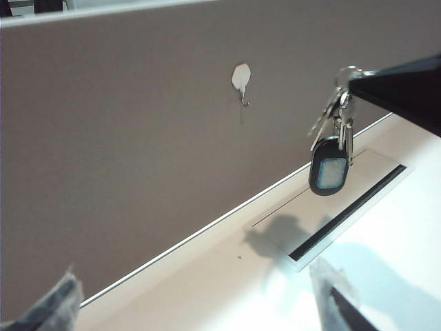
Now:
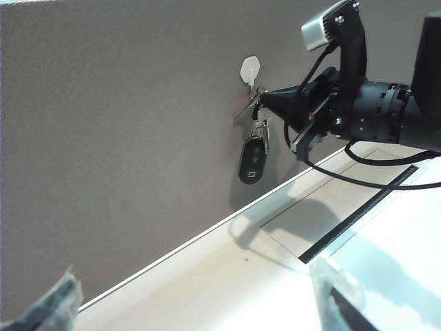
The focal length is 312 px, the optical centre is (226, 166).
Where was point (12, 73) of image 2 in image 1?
[16, 84]
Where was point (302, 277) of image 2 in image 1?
[294, 275]
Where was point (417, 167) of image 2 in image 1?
[405, 167]
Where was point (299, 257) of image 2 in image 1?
[290, 255]
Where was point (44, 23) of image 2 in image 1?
[46, 37]
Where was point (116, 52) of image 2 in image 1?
[114, 62]
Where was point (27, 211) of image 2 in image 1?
[30, 213]
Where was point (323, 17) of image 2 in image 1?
moved
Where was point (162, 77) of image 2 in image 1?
[158, 85]
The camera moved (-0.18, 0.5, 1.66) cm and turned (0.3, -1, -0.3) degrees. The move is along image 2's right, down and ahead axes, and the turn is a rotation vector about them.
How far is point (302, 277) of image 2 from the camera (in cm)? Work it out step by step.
In image 1: (294, 275)
Lens distortion: small
Corrected for the turn = (294, 275) rotated by (-0.3, 1, 0.3) degrees = (299, 278)
Parallax in x = 299 - 302 = -3 px, too small to triangulate
Estimated depth ~ 43.0 cm
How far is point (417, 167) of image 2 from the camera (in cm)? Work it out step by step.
In image 1: (405, 167)
Lens distortion: small
Corrected for the turn = (405, 167) rotated by (-0.3, 1, 0.3) degrees = (412, 170)
Parallax in x = 412 - 417 = -5 px, too small to triangulate
Estimated depth ~ 63.9 cm
